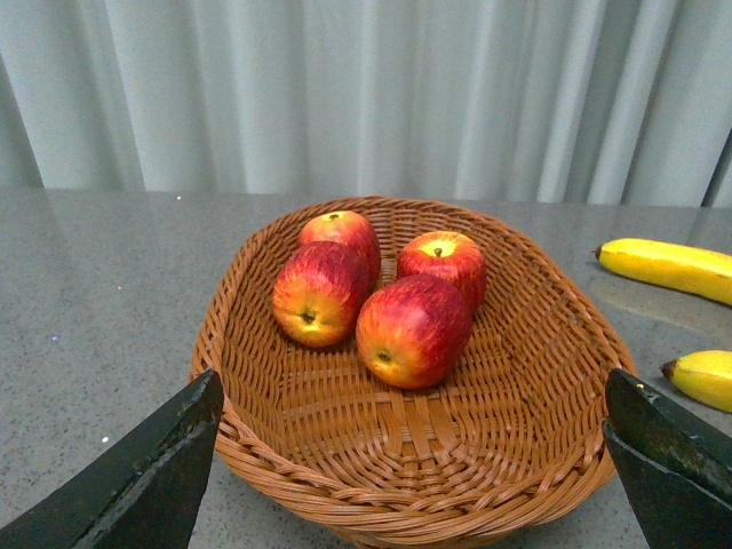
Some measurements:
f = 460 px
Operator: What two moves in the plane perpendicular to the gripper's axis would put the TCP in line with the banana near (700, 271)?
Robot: To center the banana near (700, 271) on the tool axis, the gripper moves 11.8 in to the right and 5.2 in down.
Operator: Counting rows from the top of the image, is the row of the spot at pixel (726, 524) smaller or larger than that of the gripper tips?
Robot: The row number is larger for the spot at pixel (726, 524).
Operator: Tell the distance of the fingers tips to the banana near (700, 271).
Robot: The fingertips are 17.2 in from the banana near (700, 271).
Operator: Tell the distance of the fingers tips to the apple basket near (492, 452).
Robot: The fingertips are 7.0 in from the apple basket near (492, 452).
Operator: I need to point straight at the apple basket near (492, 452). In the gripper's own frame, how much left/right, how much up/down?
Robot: The in-plane displacement from the gripper axis to the apple basket near (492, 452) amounts to 2.4 in to the right and 5.5 in down.
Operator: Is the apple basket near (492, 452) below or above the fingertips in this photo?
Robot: The apple basket near (492, 452) appears below the fingertips in the photo.
